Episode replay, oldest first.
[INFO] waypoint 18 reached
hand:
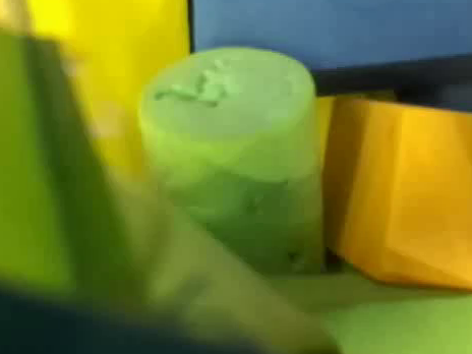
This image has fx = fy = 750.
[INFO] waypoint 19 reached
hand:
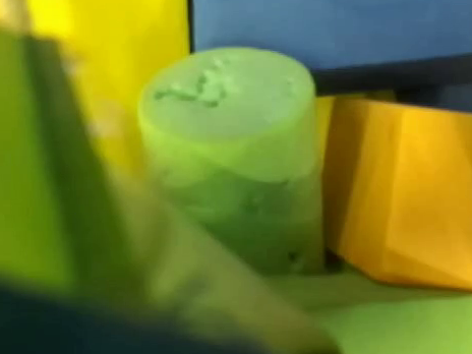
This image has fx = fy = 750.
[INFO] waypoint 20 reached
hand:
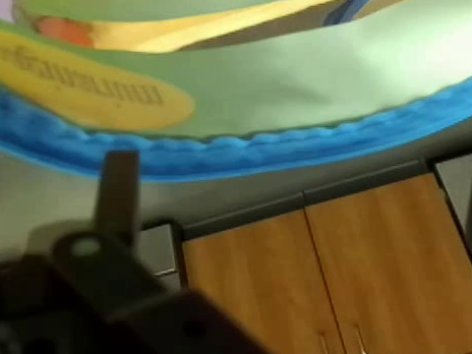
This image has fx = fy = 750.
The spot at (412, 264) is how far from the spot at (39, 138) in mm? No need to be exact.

approximately 2446 mm

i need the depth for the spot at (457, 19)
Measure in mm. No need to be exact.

approximately 266 mm

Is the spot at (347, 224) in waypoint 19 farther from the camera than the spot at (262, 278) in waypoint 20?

no

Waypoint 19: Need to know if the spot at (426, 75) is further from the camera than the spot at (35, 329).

yes

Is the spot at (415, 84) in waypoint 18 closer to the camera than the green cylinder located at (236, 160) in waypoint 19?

no

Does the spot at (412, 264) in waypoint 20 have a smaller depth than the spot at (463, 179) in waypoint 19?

no

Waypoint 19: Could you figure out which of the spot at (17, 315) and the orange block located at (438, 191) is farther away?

the orange block located at (438, 191)

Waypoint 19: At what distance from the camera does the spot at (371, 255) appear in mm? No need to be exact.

approximately 169 mm

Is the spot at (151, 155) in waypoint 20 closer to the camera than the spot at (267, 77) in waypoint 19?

no

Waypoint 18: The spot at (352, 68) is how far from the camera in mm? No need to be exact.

approximately 180 mm

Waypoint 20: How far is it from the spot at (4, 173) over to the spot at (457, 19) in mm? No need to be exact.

approximately 2208 mm

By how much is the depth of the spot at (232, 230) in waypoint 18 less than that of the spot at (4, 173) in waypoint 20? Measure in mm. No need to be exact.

2157 mm

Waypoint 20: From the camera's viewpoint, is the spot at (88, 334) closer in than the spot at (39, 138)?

yes

